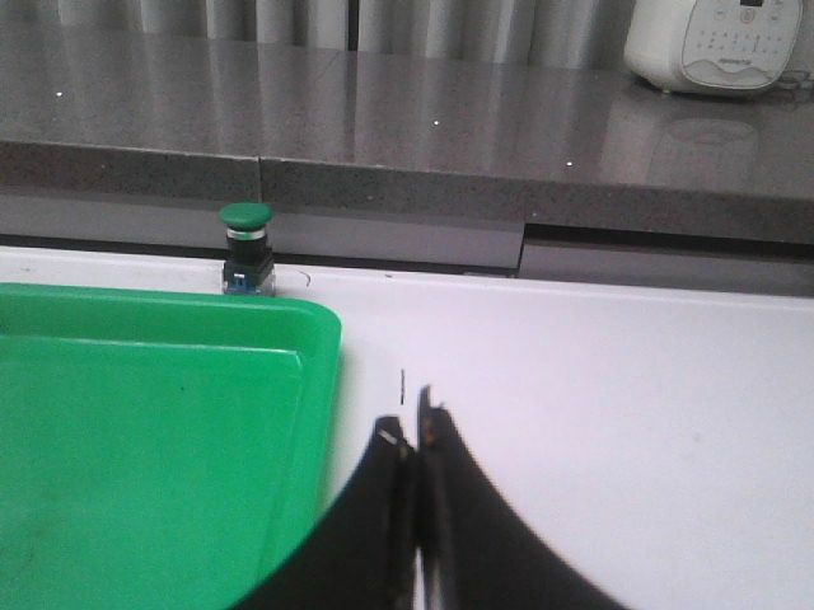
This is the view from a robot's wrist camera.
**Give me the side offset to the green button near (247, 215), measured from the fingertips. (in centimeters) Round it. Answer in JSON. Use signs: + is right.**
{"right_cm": -12}

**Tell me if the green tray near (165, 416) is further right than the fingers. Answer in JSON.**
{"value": false}

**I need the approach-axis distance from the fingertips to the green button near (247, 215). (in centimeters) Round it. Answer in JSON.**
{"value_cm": 34}

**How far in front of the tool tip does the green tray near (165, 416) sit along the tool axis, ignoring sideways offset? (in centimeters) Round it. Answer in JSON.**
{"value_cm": 22}

